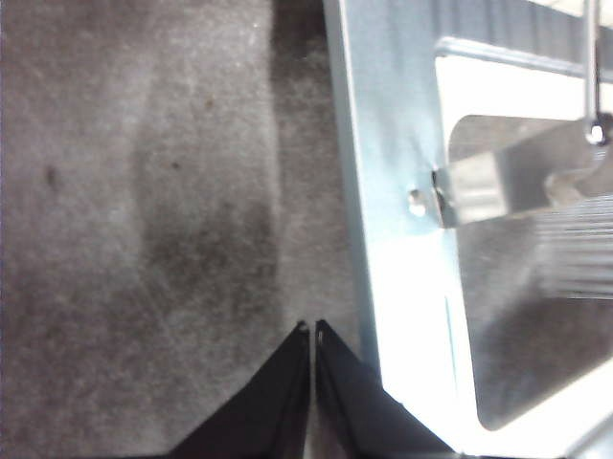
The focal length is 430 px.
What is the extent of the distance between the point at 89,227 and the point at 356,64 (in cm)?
7.6

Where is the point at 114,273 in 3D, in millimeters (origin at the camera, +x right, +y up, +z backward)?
(-50, -11, -111)

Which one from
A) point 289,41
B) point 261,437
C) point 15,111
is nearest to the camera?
point 261,437

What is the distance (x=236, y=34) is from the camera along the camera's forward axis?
5.20 inches

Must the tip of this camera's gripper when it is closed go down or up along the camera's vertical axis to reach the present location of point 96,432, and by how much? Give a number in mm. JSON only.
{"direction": "down", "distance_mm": 23}

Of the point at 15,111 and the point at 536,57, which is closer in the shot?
the point at 15,111

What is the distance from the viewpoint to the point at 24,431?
9.8cm

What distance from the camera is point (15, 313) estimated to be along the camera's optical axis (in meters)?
0.099

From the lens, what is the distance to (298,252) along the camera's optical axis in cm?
14.2

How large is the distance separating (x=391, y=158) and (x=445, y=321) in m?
0.043

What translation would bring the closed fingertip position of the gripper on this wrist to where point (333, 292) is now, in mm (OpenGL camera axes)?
(7, 6, -16)

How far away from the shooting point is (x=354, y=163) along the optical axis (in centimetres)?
10.2

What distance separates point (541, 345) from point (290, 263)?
12.6cm

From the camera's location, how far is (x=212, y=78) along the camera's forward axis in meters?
0.127

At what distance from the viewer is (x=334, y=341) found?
0.103m

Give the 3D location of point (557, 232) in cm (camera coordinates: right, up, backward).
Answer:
(11.6, -0.1, -20.8)

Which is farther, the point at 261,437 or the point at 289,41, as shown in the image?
the point at 289,41

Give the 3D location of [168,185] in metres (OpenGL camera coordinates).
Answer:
(-0.040, 0.012, -0.119)

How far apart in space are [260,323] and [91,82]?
0.262ft

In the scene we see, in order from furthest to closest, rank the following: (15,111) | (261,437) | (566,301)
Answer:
(566,301)
(15,111)
(261,437)

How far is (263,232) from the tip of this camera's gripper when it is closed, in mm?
30

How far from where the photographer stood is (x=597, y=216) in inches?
8.52

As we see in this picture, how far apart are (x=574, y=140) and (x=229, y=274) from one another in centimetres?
9.6

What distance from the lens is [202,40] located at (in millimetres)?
126

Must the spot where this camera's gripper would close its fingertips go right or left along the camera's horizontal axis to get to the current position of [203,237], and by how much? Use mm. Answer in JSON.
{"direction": "left", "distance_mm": 31}

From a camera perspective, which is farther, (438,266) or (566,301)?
(566,301)

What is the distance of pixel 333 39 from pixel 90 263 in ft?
0.265
